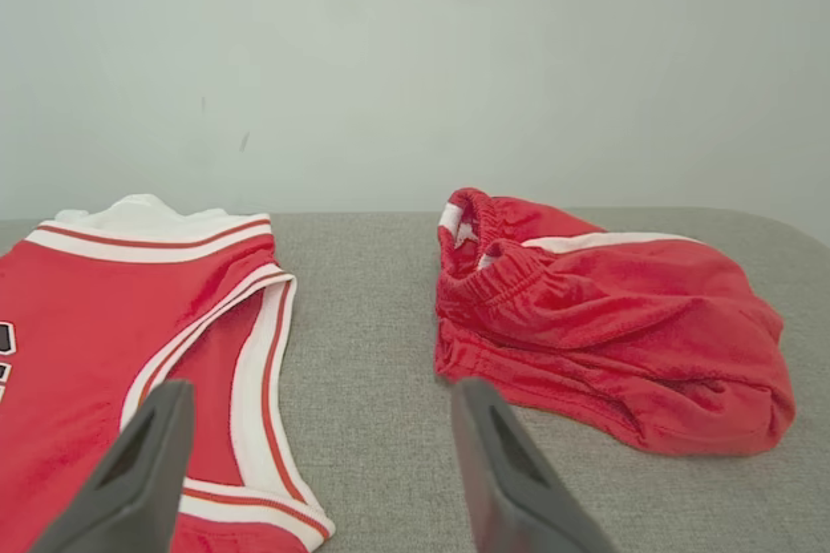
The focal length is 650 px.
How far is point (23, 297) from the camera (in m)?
0.347
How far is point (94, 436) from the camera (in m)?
0.268
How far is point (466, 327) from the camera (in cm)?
30.2
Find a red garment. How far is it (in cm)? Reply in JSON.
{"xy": [614, 326], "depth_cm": 27.8}
